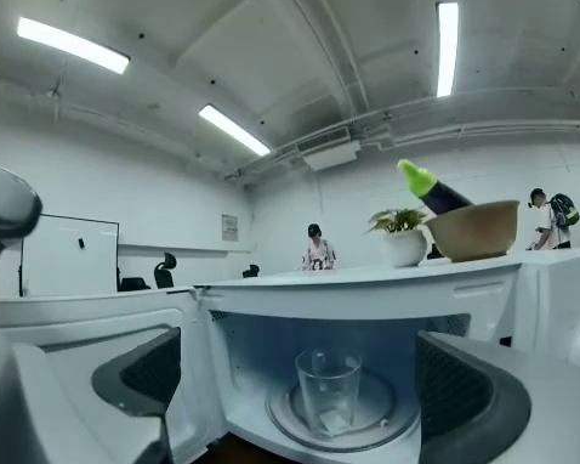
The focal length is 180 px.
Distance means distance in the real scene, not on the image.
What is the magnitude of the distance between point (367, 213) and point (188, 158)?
337.8cm

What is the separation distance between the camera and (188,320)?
8.33 inches

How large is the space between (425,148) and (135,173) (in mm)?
4696

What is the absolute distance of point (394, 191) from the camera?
2846 mm

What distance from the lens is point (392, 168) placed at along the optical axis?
2.902 meters

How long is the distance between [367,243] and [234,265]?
2.651m

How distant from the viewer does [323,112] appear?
278.7cm

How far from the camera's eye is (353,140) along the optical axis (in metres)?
2.707

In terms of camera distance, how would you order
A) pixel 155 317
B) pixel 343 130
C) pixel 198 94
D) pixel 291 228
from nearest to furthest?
pixel 155 317 → pixel 198 94 → pixel 343 130 → pixel 291 228

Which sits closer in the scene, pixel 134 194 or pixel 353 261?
pixel 134 194

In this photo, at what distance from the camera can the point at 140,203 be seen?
230.3 cm

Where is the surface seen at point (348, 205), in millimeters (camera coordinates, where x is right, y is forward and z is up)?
(1065, 3241, 483)

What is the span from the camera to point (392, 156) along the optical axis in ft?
9.587

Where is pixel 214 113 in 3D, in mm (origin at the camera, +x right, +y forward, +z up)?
(-874, 1870, 1381)

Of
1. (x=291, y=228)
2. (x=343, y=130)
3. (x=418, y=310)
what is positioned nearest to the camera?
(x=418, y=310)

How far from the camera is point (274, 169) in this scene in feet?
13.830

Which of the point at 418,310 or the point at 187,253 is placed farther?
the point at 187,253

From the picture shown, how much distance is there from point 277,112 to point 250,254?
2961 millimetres

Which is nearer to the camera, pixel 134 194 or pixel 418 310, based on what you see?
pixel 418 310

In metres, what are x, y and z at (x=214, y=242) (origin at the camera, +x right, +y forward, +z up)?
(-1.455, 3.378, -0.185)

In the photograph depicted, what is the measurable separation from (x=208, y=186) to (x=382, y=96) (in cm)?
352.1

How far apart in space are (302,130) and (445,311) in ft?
11.931

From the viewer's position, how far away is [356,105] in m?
2.629
